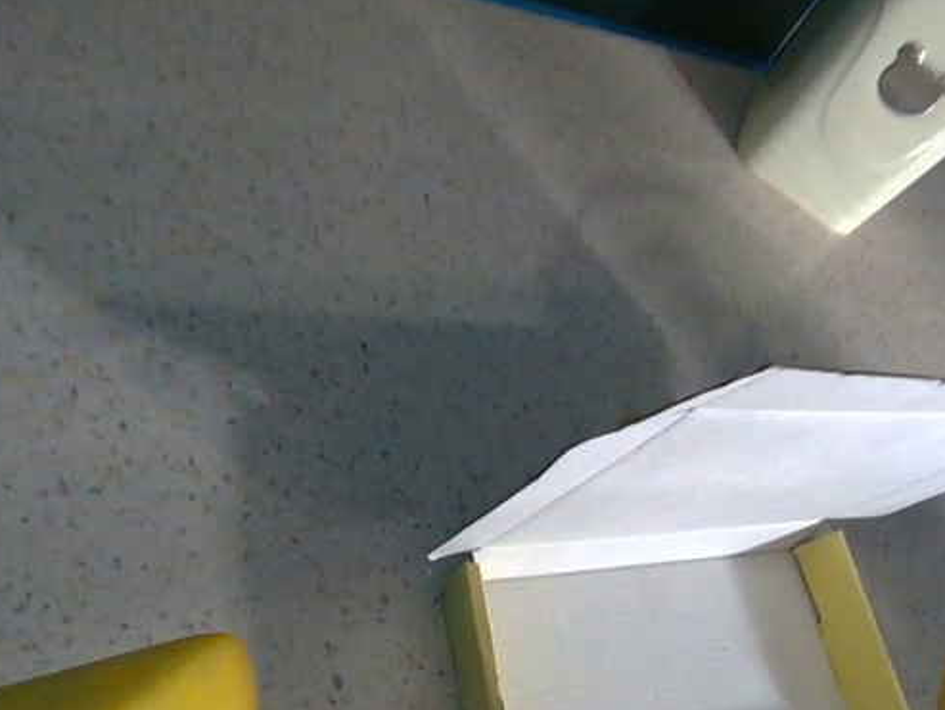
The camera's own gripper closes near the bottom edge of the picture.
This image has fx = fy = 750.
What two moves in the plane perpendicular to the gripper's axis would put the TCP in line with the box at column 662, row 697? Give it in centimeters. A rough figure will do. Right by 3cm and down by 18cm
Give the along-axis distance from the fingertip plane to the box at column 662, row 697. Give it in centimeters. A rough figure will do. 16cm
